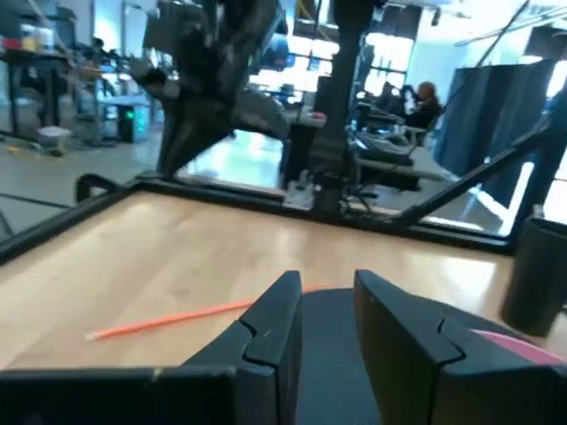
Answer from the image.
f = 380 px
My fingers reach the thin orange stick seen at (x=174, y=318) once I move 12.7 cm to the left, 17.4 cm down and 23.1 cm forward.
